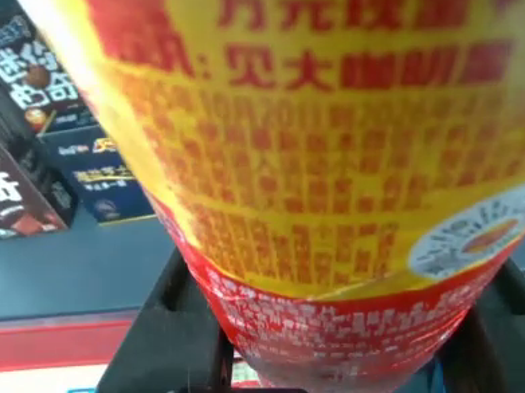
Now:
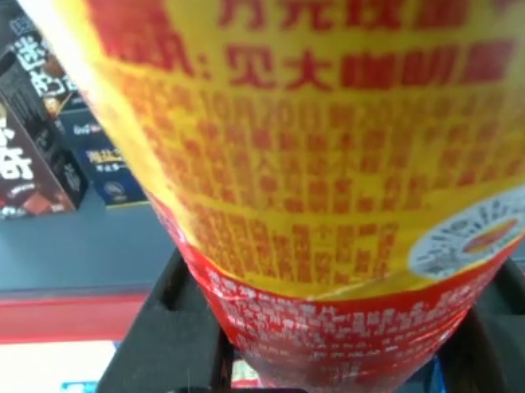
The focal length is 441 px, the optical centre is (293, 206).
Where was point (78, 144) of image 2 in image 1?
[65, 164]
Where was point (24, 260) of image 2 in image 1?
[18, 285]
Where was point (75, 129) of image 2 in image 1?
[60, 150]
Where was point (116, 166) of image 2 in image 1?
[105, 185]
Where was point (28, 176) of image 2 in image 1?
[16, 198]
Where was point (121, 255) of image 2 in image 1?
[116, 276]
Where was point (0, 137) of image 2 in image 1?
out of view
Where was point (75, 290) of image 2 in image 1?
[71, 315]
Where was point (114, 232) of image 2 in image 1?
[108, 251]
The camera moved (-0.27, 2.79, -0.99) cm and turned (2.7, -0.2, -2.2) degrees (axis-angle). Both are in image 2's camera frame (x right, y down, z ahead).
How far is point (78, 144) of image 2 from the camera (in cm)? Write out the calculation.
Same point in image 1: (65, 164)
Lens distortion: small
Without the rotation = (65, 164) rotated by (-2.7, 0.2, 2.2) degrees = (69, 176)
Parallax in y = 176 - 144 = 32 px
Pixels from centre = 176 - 206 = -30 px
Depth = (focal length * move down - pixels from centre * move ahead) / parallax = (441 * 2.79 - (-30) * (-0.99)) / 32 = (1230.39 - 29.7) / 32 = 1200.69 / 32 = 37.5 cm
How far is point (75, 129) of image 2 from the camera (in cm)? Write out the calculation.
Same point in image 1: (60, 150)
Lens distortion: small
Without the rotation = (60, 150) rotated by (-2.7, 0.2, 2.2) degrees = (65, 162)
Parallax in y = 162 - 129 = 33 px
Pixels from centre = 162 - 206 = -44 px
Depth = (focal length * move down - pixels from centre * move ahead) / parallax = (441 * 2.79 - (-44) * (-0.99)) / 33 = (1230.39 - 43.56) / 33 = 1186.83 / 33 = 36.0 cm
